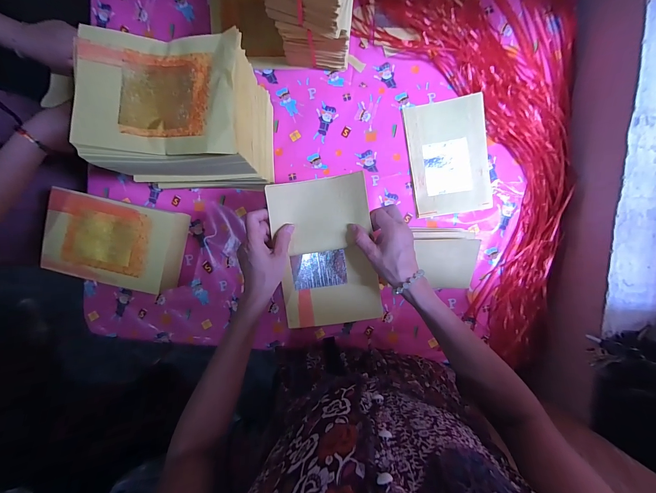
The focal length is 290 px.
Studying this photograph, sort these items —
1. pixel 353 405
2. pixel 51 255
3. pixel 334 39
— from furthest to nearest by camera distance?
pixel 51 255 > pixel 334 39 > pixel 353 405

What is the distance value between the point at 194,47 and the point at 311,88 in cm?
26.5

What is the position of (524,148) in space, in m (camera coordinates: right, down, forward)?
(0.400, -0.198, 0.597)

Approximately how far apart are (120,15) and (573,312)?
1061mm

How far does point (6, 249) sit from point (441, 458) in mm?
860

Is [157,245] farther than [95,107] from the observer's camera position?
Yes

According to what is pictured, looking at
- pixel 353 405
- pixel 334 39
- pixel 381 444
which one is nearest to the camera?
pixel 381 444

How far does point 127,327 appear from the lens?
64.0cm

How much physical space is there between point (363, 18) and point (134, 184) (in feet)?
1.923

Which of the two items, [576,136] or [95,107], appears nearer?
[95,107]

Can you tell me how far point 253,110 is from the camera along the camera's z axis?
0.481 m

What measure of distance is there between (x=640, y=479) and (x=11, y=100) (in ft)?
4.060

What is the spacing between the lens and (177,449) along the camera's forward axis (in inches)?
14.13

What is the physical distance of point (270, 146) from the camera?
57.9cm

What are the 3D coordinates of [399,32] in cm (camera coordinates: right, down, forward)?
(14.6, -43.5, 59.6)

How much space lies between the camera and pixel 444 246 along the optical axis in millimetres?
541

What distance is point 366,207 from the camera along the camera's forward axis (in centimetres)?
44.7

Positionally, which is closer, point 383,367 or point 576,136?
point 383,367

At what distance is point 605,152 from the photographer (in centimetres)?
51.9

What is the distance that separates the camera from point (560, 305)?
1.908ft

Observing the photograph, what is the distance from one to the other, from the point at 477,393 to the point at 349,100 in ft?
1.855

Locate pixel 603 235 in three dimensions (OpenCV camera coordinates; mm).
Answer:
(478, -19, 509)

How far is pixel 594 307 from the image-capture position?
516 mm
